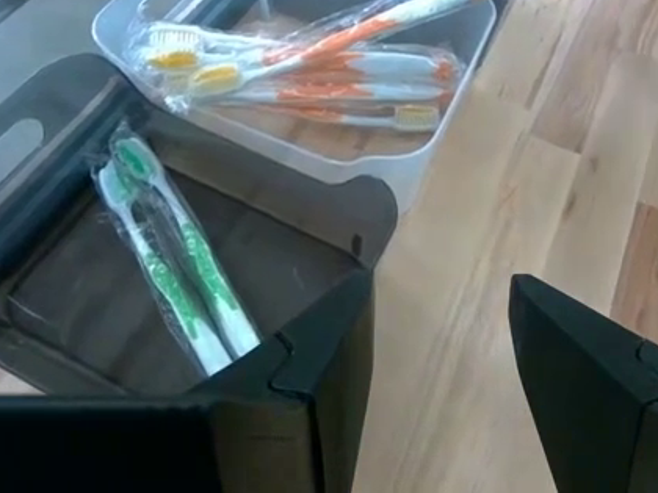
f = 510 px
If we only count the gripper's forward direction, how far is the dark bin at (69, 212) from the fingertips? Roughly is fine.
approx. 18 centimeters

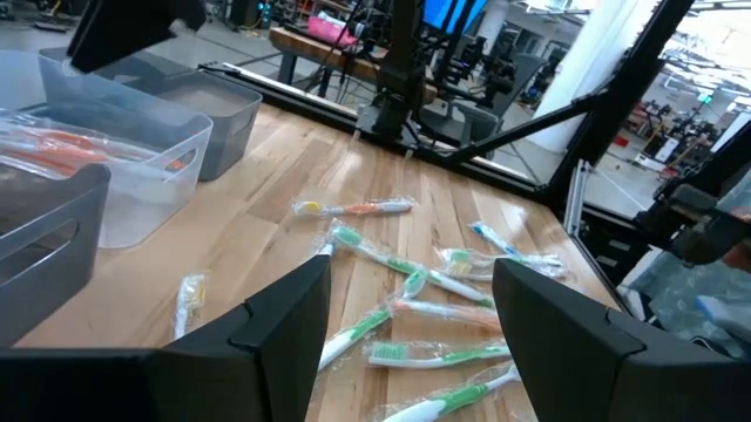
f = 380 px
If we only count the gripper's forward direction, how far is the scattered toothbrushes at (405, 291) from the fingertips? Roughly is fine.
approx. 22 centimeters

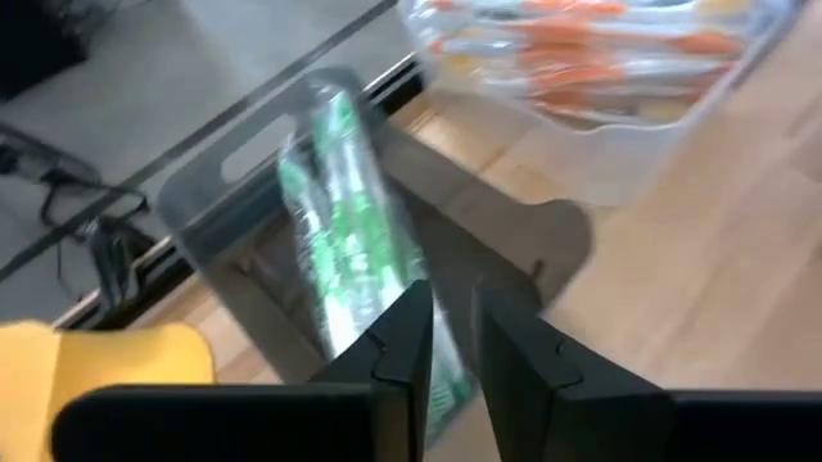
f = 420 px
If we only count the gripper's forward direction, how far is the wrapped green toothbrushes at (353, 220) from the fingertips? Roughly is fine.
approx. 12 centimeters

